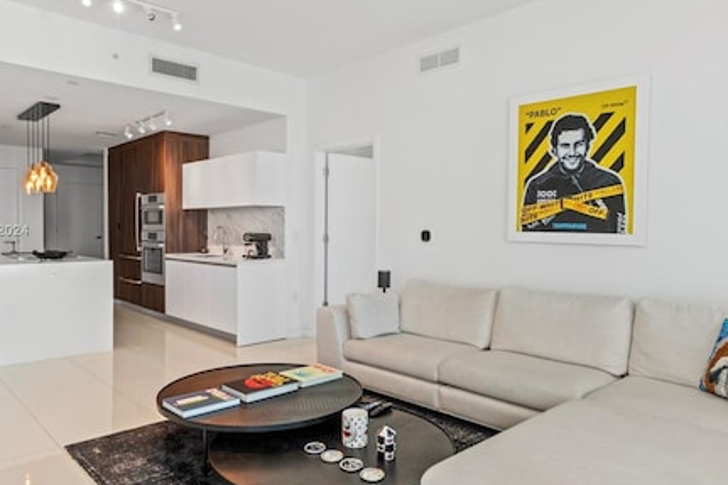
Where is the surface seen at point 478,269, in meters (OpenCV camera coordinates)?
(0.91, 0.21, 4.21)

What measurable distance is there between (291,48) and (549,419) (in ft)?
12.7

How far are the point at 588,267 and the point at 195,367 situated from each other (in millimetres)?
3369

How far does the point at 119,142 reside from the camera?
7.98 meters

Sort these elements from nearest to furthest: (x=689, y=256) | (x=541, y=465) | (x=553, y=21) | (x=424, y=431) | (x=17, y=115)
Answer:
(x=541, y=465), (x=424, y=431), (x=689, y=256), (x=553, y=21), (x=17, y=115)

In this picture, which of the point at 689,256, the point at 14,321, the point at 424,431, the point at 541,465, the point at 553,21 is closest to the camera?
the point at 541,465

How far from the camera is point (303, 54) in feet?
16.4

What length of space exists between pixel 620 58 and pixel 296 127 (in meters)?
3.41

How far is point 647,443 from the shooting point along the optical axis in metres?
2.05

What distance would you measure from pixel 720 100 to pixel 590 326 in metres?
1.50

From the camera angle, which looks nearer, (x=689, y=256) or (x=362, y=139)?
(x=689, y=256)

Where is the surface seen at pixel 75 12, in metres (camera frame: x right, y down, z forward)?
(-2.21, -1.76, 3.95)

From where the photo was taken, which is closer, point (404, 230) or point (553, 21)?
point (553, 21)

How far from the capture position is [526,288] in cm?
387

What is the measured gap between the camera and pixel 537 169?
3.80m

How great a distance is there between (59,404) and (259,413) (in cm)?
204

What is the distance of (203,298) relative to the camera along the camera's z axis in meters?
6.07

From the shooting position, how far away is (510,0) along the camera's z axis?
383cm

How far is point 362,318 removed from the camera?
4.02 meters

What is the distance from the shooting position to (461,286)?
4.24m

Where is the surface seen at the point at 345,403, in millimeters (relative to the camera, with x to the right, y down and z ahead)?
(-95, 805, 2675)

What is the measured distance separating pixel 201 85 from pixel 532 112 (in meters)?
3.02
